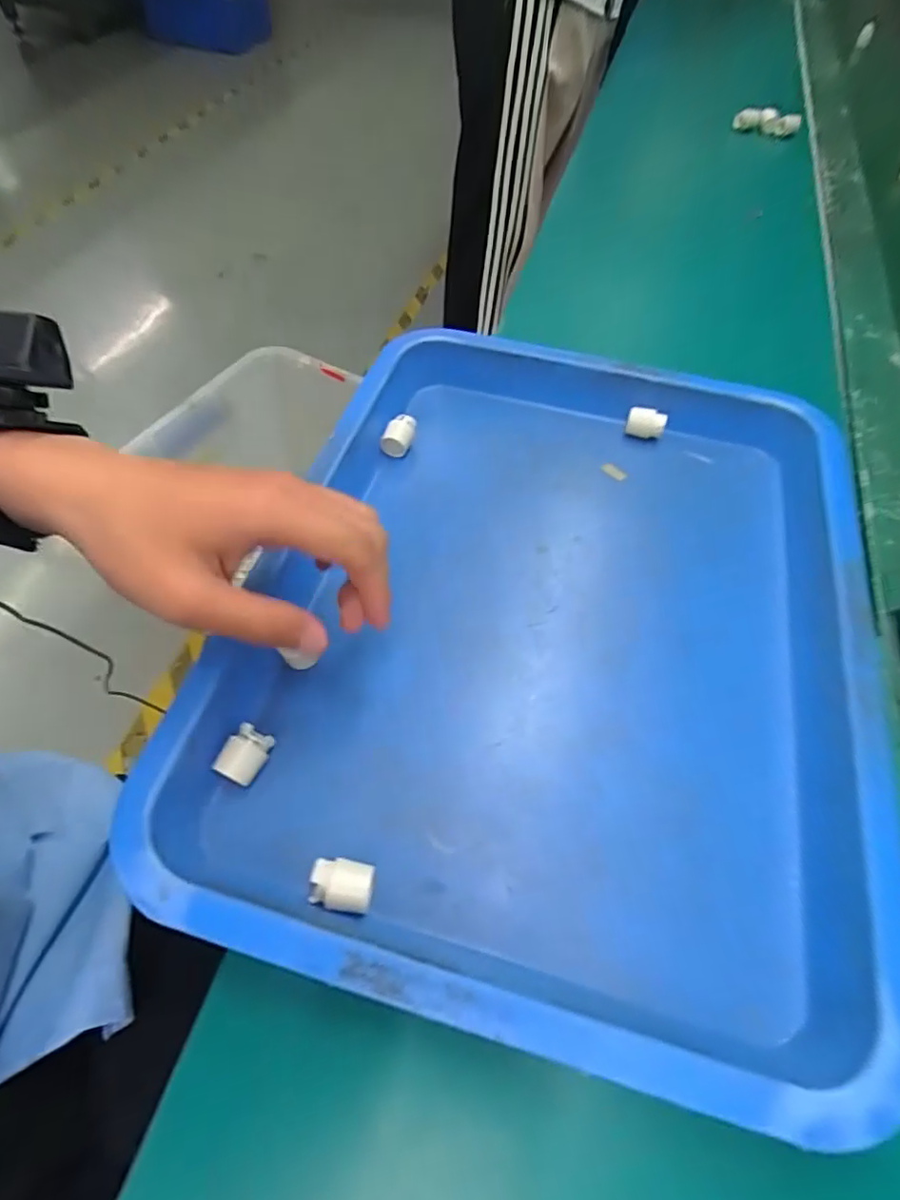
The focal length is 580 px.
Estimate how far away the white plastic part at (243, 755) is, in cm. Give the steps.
Endpoints: (255, 727), (224, 780)
Physical span ≈ 3.1 cm
Span in the image = √((255 - 224)² + (780 - 727)²) = 61 px
Distance from the camera = focal length × physical span / span in the image = 580 × 3.1 / 61 = 29.5 cm
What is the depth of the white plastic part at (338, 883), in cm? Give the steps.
Endpoints: (309, 886), (373, 886)
Physical span ≈ 2.9 cm
Span in the image = 373 - 309 = 64 px
Distance from the camera = focal length × physical span / span in the image = 580 × 2.9 / 64 = 26.3 cm
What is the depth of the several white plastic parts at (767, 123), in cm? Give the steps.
Endpoints: (734, 116), (801, 128)
Physical span ≈ 9.2 cm
Span in the image = √((801 - 734)² + (128 - 116)²) = 68 px
Distance from the camera = focal length × physical span / span in the image = 580 × 9.2 / 68 = 78.5 cm
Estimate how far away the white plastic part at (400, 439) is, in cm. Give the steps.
Endpoints: (407, 414), (389, 458)
Physical span ≈ 3.5 cm
Span in the image = √((407 - 389)² + (458 - 414)²) = 48 px
Distance from the camera = focal length × physical span / span in the image = 580 × 3.5 / 48 = 42.3 cm
